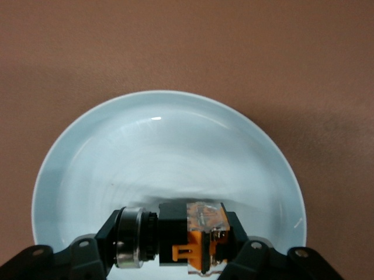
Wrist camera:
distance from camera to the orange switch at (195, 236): 0.122 m.
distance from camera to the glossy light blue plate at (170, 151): 0.157 m.
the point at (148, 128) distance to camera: 0.155 m.
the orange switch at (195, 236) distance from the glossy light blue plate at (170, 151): 0.059 m.
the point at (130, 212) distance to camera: 0.136 m.
